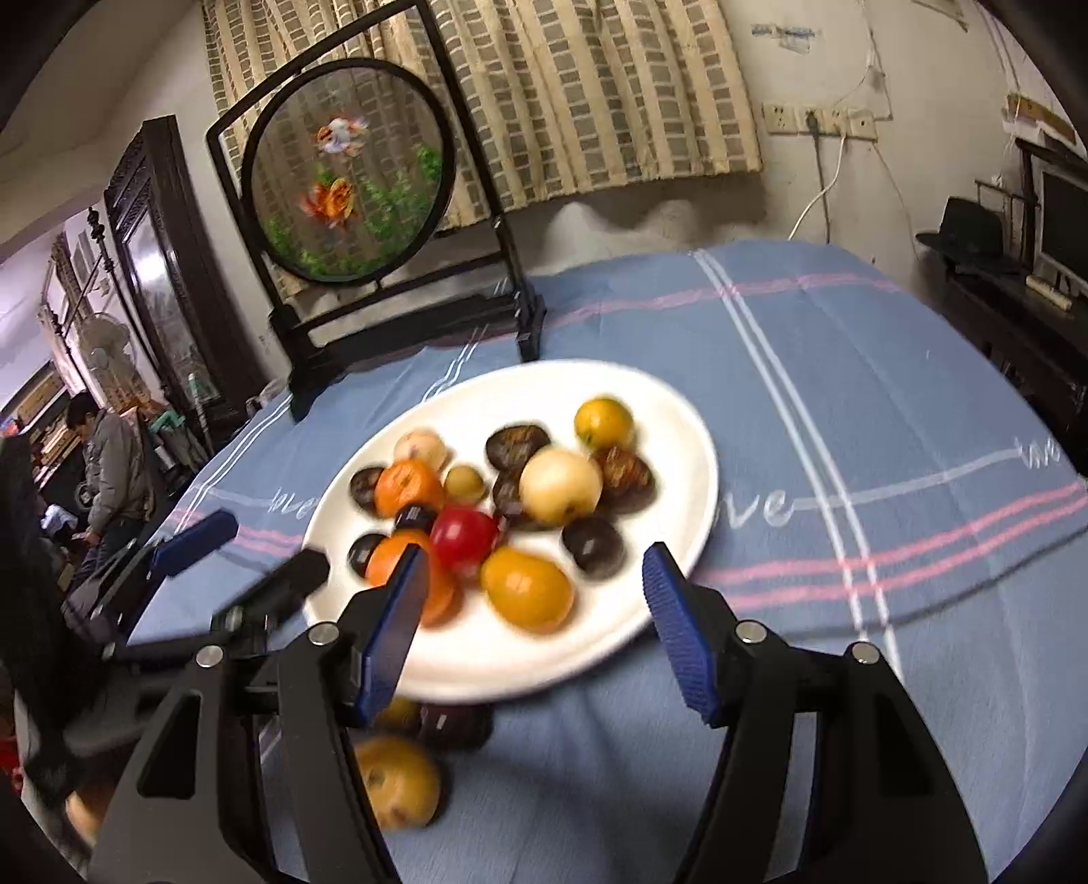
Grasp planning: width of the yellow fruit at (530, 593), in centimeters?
4.3
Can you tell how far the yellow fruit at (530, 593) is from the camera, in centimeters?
16.5
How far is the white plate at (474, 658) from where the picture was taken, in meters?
0.179
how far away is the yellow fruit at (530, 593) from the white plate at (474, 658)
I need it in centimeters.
5.0
